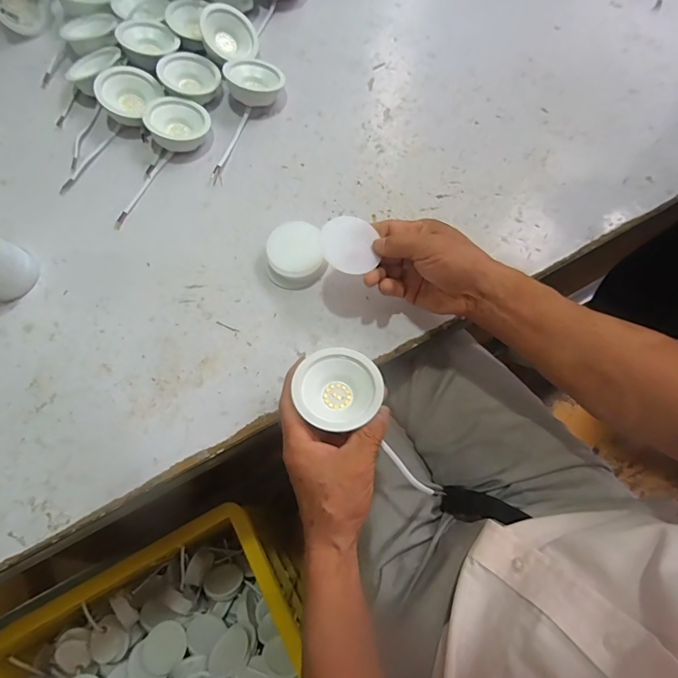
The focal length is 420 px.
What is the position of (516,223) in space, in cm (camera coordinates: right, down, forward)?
(19.6, -12.8, 46.6)

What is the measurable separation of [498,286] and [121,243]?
1.259 ft

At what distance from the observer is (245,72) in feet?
1.67

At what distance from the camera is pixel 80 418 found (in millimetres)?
391

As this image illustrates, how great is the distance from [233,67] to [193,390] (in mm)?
389

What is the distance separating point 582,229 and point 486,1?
15.16 inches

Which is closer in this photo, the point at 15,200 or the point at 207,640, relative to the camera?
the point at 15,200

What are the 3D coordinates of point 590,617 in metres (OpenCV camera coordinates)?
(0.154, 0.171, 0.259)

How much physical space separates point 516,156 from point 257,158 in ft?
1.00

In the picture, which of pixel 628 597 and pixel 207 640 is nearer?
pixel 628 597

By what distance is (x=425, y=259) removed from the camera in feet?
1.15

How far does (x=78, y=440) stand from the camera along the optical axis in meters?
0.39

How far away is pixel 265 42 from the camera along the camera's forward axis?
22.20 inches

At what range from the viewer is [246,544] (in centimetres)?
64.3

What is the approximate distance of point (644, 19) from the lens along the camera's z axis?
57.9cm

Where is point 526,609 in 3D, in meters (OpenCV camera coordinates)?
(0.127, 0.183, 0.286)

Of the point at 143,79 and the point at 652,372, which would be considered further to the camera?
the point at 143,79

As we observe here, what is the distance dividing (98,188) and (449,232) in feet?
1.28

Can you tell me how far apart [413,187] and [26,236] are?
427 millimetres

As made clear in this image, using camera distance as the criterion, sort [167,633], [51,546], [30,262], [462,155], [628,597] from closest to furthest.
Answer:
[628,597] < [51,546] < [30,262] < [462,155] < [167,633]

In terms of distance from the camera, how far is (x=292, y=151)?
500 mm

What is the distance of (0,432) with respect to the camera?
1.265 feet

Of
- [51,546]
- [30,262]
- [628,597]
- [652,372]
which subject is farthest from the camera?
[30,262]
